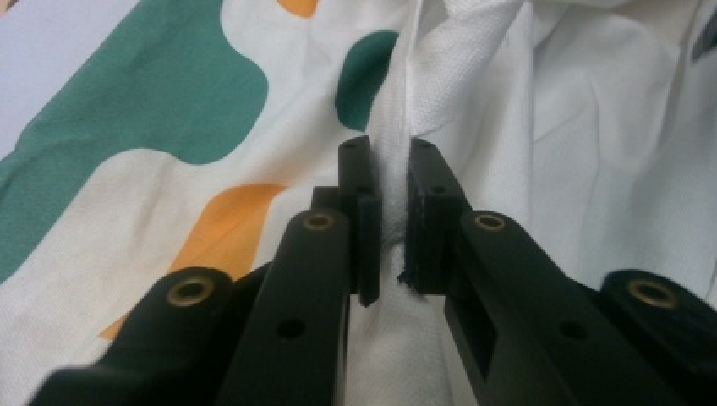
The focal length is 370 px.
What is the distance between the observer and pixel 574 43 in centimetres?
18.8

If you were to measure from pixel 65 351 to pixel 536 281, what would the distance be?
165 millimetres

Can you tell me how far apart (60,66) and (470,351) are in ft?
0.876

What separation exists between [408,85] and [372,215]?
0.049 meters

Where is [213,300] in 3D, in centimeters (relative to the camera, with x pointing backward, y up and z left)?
(-6.2, -1.6, 2.4)

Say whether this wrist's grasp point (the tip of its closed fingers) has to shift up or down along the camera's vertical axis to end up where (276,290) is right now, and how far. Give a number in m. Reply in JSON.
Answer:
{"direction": "down", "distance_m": 0.019}

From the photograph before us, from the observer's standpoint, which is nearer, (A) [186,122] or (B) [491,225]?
(B) [491,225]

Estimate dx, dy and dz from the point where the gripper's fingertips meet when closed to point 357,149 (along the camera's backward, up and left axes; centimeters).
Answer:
(-0.1, 1.1, 0.5)

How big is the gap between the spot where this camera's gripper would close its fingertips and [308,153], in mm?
61

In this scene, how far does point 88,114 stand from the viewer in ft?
0.506

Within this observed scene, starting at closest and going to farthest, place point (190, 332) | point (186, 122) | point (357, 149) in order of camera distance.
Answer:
point (190, 332) < point (357, 149) < point (186, 122)

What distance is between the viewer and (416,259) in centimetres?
8.9

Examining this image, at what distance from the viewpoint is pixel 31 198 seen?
142 mm

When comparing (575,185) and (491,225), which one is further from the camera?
(575,185)

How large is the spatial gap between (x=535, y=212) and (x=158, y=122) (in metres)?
0.170

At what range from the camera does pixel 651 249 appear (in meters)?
0.142

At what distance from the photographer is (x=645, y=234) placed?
0.148 m

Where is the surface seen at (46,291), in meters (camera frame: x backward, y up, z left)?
(-0.140, -0.034, 0.120)

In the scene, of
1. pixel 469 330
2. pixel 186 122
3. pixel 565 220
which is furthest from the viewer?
pixel 186 122

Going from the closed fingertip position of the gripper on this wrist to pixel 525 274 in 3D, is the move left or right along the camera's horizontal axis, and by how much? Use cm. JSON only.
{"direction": "right", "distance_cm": 2.4}

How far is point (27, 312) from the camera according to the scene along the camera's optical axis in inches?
5.42

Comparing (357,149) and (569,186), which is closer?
(357,149)

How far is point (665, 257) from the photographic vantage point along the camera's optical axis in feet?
0.454

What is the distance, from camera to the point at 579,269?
145 mm

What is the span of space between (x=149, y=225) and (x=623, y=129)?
0.723 ft

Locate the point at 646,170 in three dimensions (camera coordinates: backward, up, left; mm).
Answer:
(-161, 15, -127)
